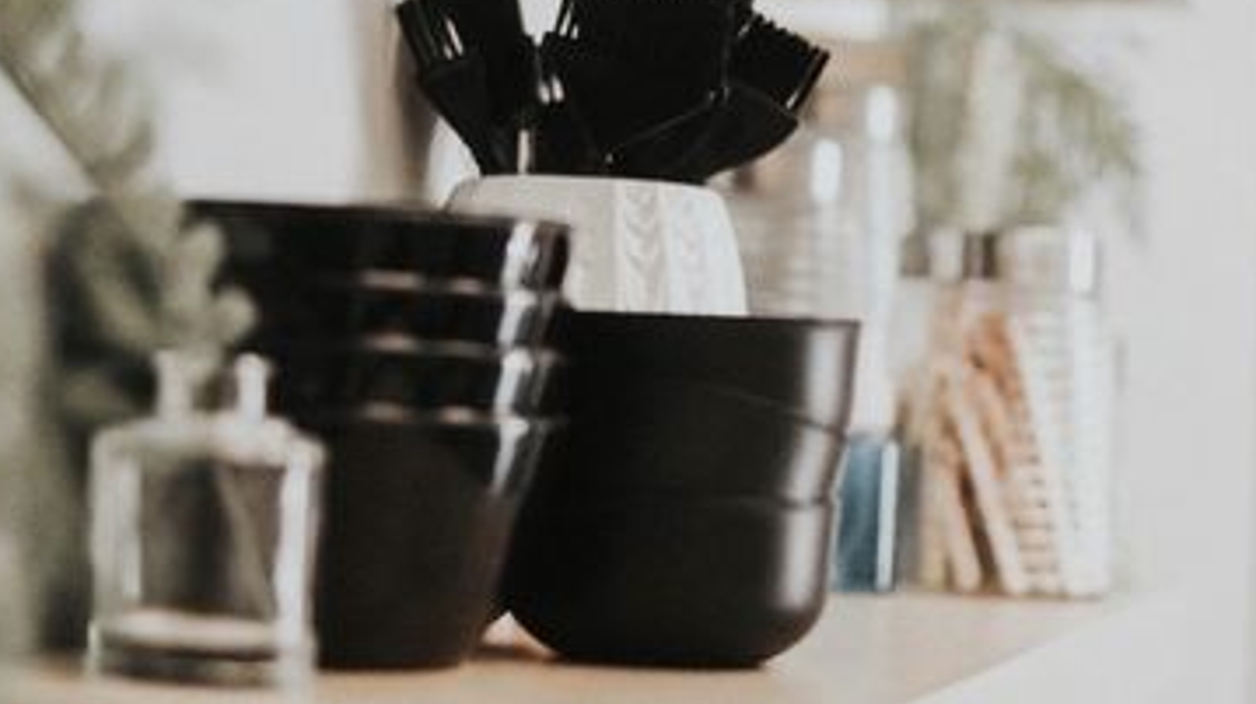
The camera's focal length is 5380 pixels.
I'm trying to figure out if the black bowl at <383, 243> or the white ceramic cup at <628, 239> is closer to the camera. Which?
The black bowl.
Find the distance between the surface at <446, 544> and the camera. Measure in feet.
5.0 feet.
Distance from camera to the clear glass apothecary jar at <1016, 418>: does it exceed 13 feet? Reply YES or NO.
NO.
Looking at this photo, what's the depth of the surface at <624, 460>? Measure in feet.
5.3 feet.
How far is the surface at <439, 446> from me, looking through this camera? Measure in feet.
5.0 feet.
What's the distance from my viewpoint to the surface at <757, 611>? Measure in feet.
5.3 feet.
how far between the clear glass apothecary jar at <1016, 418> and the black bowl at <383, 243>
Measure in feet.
2.7 feet.
